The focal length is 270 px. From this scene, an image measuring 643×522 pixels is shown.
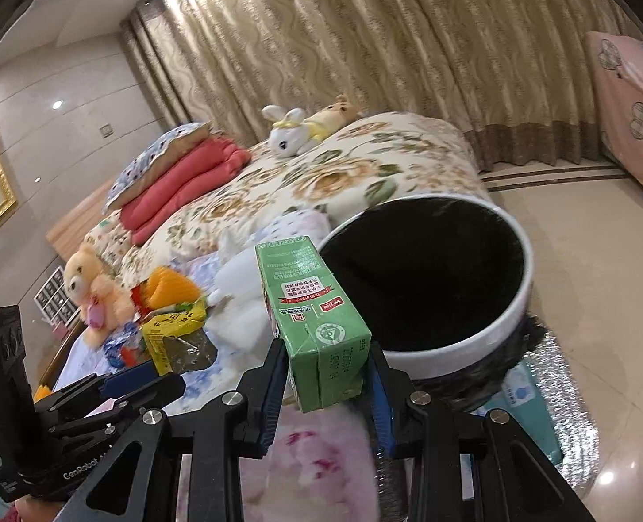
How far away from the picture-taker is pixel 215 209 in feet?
2.30

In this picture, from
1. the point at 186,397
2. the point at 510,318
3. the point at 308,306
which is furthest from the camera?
the point at 186,397

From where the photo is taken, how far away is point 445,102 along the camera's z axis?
1.14 meters

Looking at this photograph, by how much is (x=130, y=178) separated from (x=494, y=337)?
3.982ft

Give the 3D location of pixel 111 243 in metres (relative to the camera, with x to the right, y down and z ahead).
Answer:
(-1.054, -0.105, 1.067)

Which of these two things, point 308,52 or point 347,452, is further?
point 308,52

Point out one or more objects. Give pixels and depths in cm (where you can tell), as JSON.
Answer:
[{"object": "yellow packet", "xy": [175, 331], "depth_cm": 15.3}, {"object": "bin", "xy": [472, 335]}, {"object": "green carton", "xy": [313, 322], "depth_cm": 10.1}, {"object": "teddy bear", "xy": [92, 291], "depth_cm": 43.2}]

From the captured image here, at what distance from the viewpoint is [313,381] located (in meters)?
0.10

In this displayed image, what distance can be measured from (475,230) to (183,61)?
204.3cm

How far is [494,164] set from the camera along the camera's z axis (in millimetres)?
1303

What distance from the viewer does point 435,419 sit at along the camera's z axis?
0.06m

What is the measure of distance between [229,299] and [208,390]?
0.325ft

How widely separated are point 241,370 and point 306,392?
16.5 cm

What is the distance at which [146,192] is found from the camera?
0.93 meters

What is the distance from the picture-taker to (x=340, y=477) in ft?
0.47

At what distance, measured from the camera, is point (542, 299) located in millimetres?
603

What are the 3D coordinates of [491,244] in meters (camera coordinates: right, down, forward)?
(0.168, -0.019, 0.232)

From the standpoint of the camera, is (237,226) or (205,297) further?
(237,226)
